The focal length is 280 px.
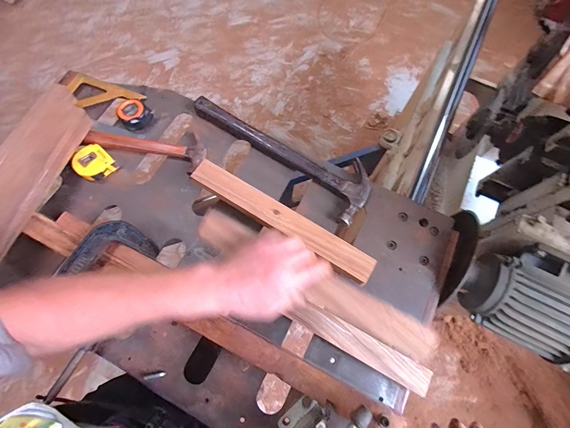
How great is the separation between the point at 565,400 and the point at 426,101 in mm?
1265

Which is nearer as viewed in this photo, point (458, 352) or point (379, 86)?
point (458, 352)

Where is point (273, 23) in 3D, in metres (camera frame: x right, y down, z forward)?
(-0.069, -1.182, 1.768)

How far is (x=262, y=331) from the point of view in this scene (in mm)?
486

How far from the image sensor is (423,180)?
67.9 cm

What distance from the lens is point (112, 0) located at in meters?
1.786

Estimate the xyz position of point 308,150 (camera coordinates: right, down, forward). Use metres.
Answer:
(0.130, -0.346, 1.550)

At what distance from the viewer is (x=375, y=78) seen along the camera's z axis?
1.680m

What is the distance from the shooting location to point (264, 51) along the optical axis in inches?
67.41

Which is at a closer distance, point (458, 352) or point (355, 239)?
point (355, 239)

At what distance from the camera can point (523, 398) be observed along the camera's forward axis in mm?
1145

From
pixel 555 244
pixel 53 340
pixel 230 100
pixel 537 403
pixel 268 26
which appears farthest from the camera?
pixel 268 26

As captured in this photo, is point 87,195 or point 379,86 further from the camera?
point 379,86

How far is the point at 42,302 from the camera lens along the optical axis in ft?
0.931

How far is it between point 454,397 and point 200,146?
1.386m

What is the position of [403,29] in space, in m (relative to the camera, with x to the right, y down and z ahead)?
(0.751, -1.168, 1.803)

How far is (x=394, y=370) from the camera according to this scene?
449 millimetres

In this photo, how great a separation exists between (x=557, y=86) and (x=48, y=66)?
7.835 feet

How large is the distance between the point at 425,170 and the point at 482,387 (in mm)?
1052

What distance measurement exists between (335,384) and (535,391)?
4.088ft

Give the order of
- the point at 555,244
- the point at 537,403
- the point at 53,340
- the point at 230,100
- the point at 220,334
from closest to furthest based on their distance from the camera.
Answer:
1. the point at 53,340
2. the point at 220,334
3. the point at 555,244
4. the point at 537,403
5. the point at 230,100

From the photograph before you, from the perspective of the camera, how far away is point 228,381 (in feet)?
1.529

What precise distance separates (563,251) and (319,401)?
52.5 cm
